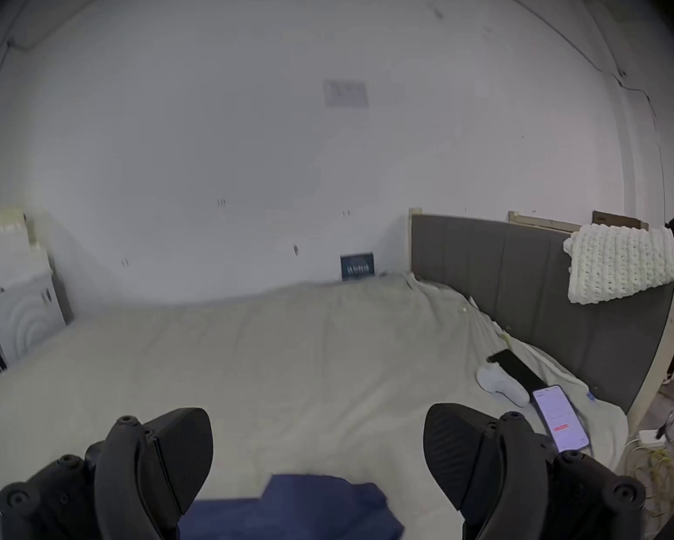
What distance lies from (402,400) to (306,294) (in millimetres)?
703

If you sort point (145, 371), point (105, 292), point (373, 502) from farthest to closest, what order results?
point (105, 292) → point (145, 371) → point (373, 502)

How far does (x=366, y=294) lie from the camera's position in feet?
3.25

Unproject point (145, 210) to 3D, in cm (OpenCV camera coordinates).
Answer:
(-98.5, -33.6, 101.7)

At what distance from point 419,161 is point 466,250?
2.285 ft

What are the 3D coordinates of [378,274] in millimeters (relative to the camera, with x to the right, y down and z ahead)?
(223, 24, 1321)

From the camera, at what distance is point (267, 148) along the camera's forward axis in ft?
3.57

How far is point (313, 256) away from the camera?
1245 mm

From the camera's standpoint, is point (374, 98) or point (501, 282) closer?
point (501, 282)

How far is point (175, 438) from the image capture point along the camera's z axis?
6.0 centimetres

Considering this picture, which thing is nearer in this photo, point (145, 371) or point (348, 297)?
point (145, 371)

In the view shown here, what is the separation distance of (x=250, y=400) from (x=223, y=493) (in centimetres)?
21.9

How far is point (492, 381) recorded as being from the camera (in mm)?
411

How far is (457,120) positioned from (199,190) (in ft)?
4.84

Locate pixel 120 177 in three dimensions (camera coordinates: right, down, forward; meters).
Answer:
(-1.143, -0.536, 0.941)

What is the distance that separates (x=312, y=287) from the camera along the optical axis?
1171mm

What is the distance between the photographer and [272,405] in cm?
43.7

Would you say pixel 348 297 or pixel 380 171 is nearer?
pixel 348 297

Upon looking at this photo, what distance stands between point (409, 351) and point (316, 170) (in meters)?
0.94

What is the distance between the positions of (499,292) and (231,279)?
1.15 m

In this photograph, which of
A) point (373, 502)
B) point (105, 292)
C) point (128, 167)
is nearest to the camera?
point (373, 502)

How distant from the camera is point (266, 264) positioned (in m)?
1.21

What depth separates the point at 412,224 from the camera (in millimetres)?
1196
